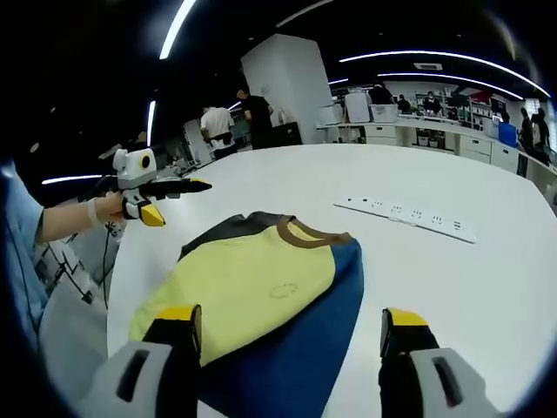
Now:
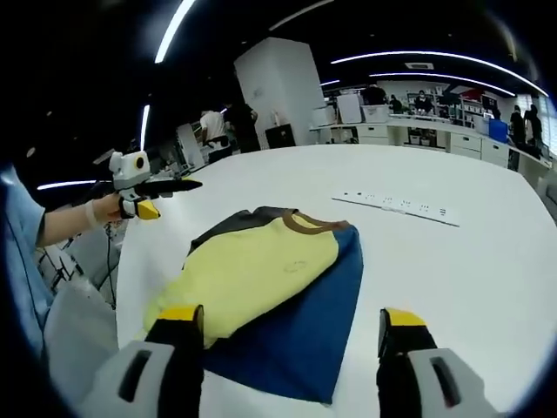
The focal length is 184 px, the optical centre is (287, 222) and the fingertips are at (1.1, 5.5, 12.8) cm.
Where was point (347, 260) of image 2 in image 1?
[346, 284]
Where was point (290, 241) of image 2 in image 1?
[284, 255]
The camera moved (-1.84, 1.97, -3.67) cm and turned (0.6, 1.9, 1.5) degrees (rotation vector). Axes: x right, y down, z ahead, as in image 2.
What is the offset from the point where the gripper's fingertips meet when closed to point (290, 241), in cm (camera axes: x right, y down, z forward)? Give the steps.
Same point in image 1: (284, 255)
Lens distortion: small
Without the rotation = (284, 255) rotated by (-0.6, -1.9, -1.5) degrees = (279, 257)
Parallax in y = 257 - 241 = 16 px
Pixels from centre = 257 - 222 = 35 px
Depth = (focal length * move down - pixels from centre * move ahead) / parallax = (184 * 1.97 - 35 * (-3.67)) / 16 = (362.48 - (-128.45)) / 16 = 490.93 / 16 = 30.7 cm
Right of the camera = (x - centre x) * depth / focal length = (290 - 287) * 30.7 / 184 = 0.5 cm
Down from the camera = (y - centre y) * depth / focal length = (241 - 222) * 30.7 / 184 = 3.2 cm
Offset = (right, down, depth) - fingertips = (0.5, 3.2, 30.7) - (1.1, 5.5, 12.8) = (-0.6, -2.3, 17.9) cm
Between the fingers? no
